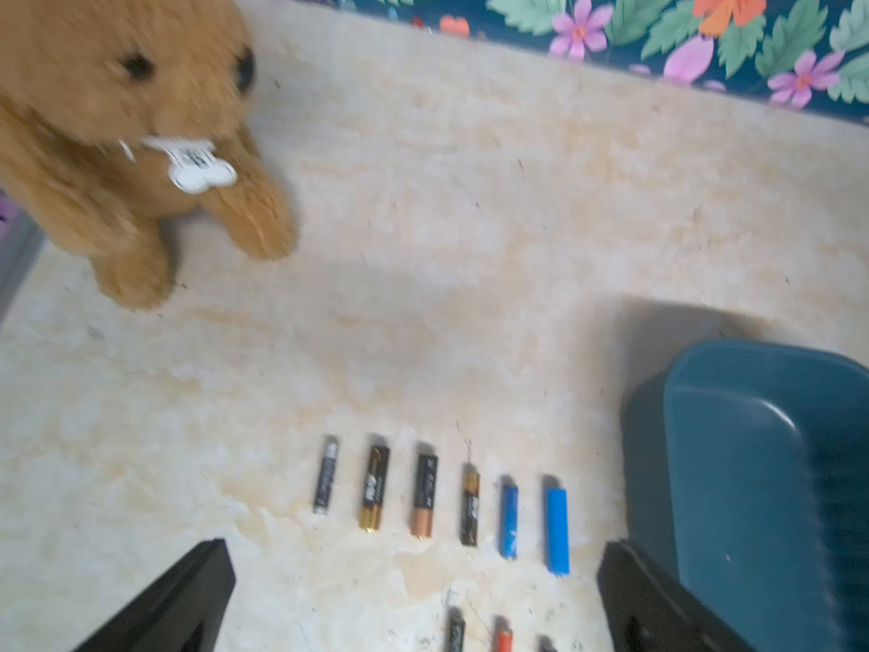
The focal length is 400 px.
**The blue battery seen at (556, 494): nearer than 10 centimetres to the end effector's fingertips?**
nope

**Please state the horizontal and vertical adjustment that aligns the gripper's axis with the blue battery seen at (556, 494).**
8.6 centimetres right, 12.1 centimetres down

